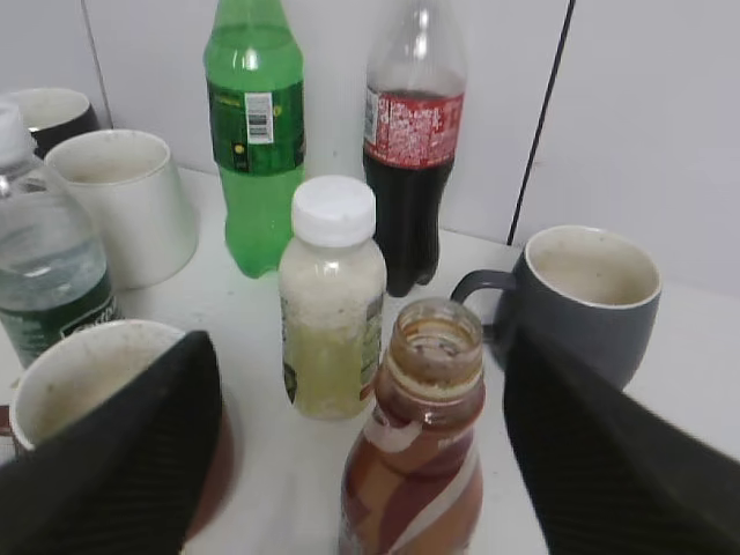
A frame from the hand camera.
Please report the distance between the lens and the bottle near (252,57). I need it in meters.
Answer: 0.33 meters.
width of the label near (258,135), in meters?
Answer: 0.06 meters.
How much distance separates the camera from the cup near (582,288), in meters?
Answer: 0.36 meters.
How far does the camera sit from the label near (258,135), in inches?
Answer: 14 inches.
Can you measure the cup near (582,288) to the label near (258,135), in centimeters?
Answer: 23 centimeters.
